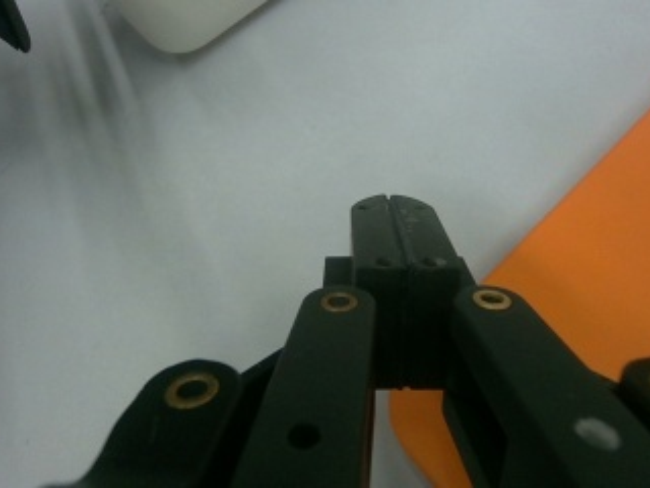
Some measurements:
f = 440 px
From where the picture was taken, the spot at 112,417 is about 133 mm away.
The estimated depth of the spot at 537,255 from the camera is 98 mm.
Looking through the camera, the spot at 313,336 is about 65 mm away.
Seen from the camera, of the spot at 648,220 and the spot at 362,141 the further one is the spot at 362,141.
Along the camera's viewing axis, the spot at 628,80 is 119 mm out.
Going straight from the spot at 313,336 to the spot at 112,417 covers 99 mm.
